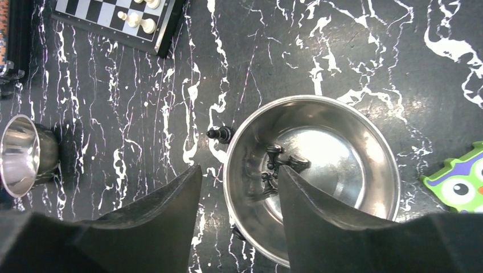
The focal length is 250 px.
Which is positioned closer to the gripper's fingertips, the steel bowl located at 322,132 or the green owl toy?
The steel bowl
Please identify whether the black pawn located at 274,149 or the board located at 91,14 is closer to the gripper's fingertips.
The black pawn
